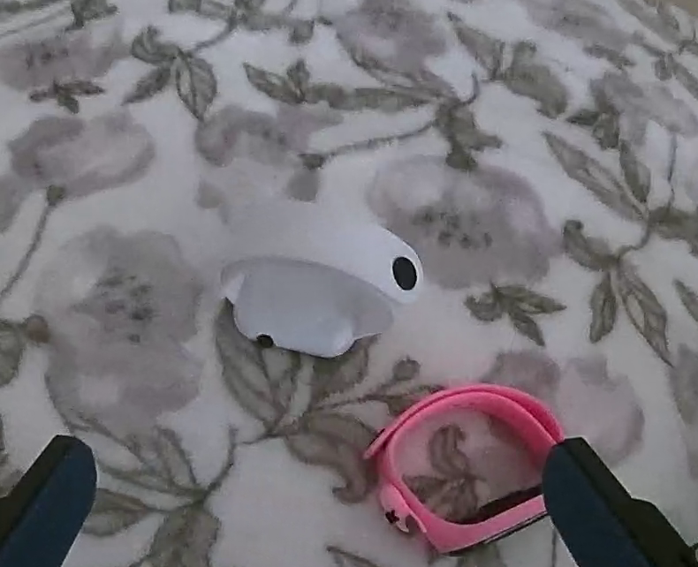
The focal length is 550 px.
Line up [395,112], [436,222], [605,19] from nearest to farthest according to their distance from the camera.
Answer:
[436,222] → [395,112] → [605,19]

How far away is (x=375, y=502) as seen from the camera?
0.524 ft

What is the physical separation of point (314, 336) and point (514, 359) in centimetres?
7.3

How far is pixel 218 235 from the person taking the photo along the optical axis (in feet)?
0.64

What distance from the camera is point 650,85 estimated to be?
274 mm

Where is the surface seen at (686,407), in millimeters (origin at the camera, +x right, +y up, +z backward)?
(139, -50, -187)

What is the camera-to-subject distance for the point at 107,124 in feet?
0.69

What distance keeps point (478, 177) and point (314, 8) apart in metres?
0.13

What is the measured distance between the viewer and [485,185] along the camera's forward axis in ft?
0.72

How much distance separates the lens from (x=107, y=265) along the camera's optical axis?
183 mm

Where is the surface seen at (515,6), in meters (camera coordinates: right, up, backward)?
(0.103, 0.167, -0.287)

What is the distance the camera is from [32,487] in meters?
0.08

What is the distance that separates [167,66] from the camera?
0.23 meters

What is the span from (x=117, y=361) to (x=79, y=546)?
63 mm

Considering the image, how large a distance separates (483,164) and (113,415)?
17.4cm

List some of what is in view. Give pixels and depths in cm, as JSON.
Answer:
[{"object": "pink plastic wristband", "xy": [465, 464], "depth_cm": 16.9}, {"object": "floral bed", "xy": [54, 124], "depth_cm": 20.8}]

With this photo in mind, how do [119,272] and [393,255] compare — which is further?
[119,272]

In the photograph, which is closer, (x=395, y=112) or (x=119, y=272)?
(x=119, y=272)
